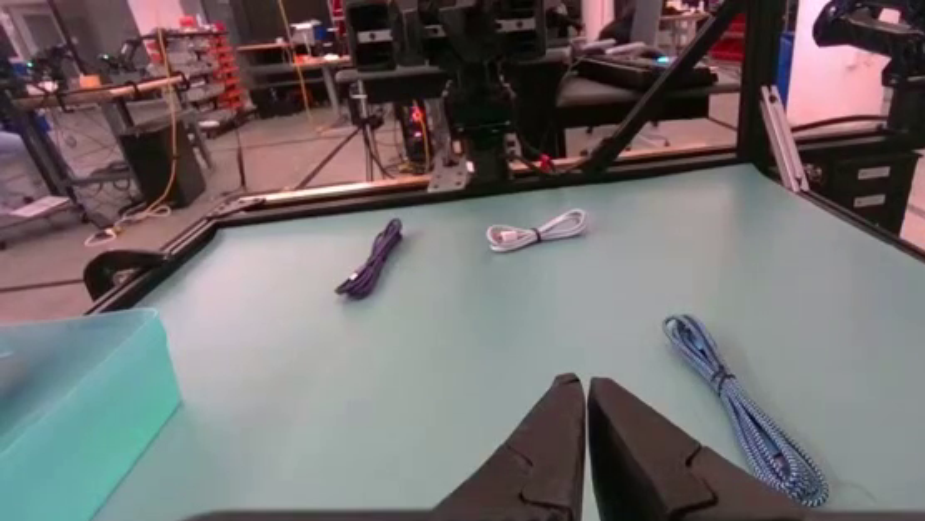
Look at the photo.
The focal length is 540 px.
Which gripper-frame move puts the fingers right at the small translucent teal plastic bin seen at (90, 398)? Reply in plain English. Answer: To bring the fingertips to the small translucent teal plastic bin seen at (90, 398), the gripper must move 27.2 cm to the left, 10.3 cm down and 17.7 cm forward.
